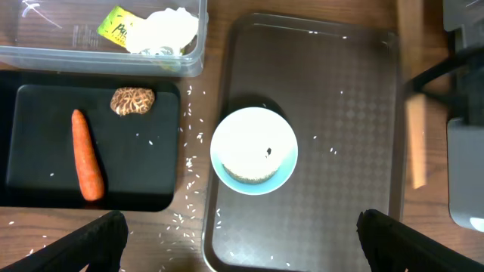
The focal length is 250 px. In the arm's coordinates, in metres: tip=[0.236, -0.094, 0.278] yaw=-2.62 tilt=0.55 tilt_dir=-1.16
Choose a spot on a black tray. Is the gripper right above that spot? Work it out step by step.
Black tray: pixel (41, 97)
Spot straight below the gripper: (230, 175)
Gap right in the image ≈ -0.291 m
Gap up in the image ≈ 0.115 m
Image right, in the arm's axes = (cos(yaw), sin(yaw)) = (cos(-2.62), sin(-2.62)) = (-0.867, -0.498)
Image up, in the arm's axes = (-sin(yaw), cos(yaw)) = (0.498, -0.867)
Move = gap right * image right + gap up * image up = -0.291 * (-0.867, -0.498) + 0.115 * (0.498, -0.867) = (0.310, 0.045) m
New position = tip + move = (0.236, -0.094) + (0.310, 0.045) = (0.546, -0.049) m
Distance to move = sqrt(0.310^2 + 0.045^2) = 0.313 m
Lined up (within 0.02 m)? 0.313 >= 0.02, so no
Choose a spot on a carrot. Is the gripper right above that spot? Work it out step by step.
Carrot: pixel (91, 184)
Spot straight below the gripper: (230, 175)
Gap right in the image ≈ -0.195 m
Gap up in the image ≈ -0.014 m
Image right, in the arm's axes = (cos(yaw), sin(yaw)) = (cos(-2.62), sin(-2.62)) = (-0.867, -0.498)
Image up, in the arm's axes = (-sin(yaw), cos(yaw)) = (0.498, -0.867)
Move = gap right * image right + gap up * image up = -0.195 * (-0.867, -0.498) + (-0.014) * (0.498, -0.867) = (0.162, 0.109) m
New position = tip + move = (0.236, -0.094) + (0.162, 0.109) = (0.398, 0.015) m
Distance to move = sqrt(0.162^2 + 0.109^2) = 0.195 m
Lined up (within 0.02 m)? 0.195 >= 0.02, so no
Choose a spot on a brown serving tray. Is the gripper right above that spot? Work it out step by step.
Brown serving tray: pixel (311, 69)
Spot straight below the gripper: (230, 175)
Gap right in the image ≈ 0.129 m
Gap up in the image ≈ 0.170 m
Image right, in the arm's axes = (cos(yaw), sin(yaw)) = (cos(-2.62), sin(-2.62)) = (-0.867, -0.498)
Image up, in the arm's axes = (-sin(yaw), cos(yaw)) = (0.498, -0.867)
Move = gap right * image right + gap up * image up = 0.129 * (-0.867, -0.498) + 0.170 * (0.498, -0.867) = (-0.027, -0.212) m
New position = tip + move = (0.236, -0.094) + (-0.027, -0.212) = (0.209, -0.306) m
Distance to move = sqrt((-0.027)^2 + (-0.212)^2) = 0.214 m
Lined up (within 0.02 m)? 0.214 >= 0.02, so no
